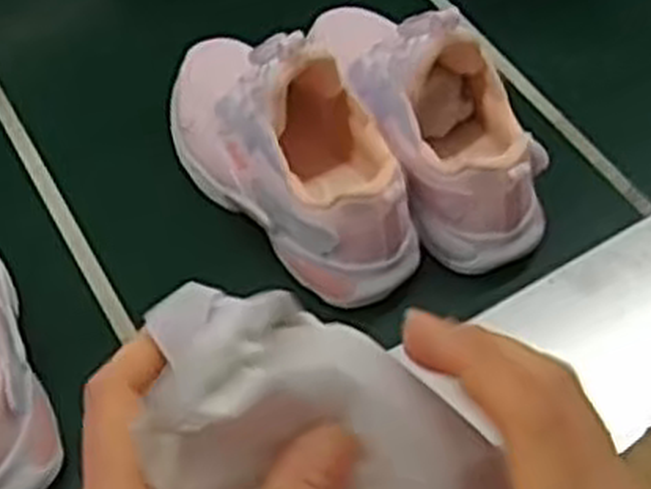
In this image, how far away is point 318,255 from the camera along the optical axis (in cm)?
55.8

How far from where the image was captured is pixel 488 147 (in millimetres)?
608

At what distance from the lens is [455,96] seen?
0.60 meters

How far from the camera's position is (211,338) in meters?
0.26

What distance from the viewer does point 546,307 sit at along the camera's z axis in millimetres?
549

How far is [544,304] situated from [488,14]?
0.41 metres

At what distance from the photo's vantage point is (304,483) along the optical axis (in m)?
0.26

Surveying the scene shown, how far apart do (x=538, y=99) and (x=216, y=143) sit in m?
0.23

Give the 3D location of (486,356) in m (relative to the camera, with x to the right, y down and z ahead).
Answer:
(0.044, 0.030, 0.270)

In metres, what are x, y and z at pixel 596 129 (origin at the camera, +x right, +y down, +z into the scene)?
(0.244, -0.103, 0.875)

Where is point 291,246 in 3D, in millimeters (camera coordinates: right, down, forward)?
(-19, 0, 578)

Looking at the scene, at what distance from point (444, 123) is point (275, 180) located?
0.388ft

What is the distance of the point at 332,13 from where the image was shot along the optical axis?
684 millimetres

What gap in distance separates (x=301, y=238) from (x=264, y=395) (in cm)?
31.6

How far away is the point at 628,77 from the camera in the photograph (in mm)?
861

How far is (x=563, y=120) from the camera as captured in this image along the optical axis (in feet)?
2.17
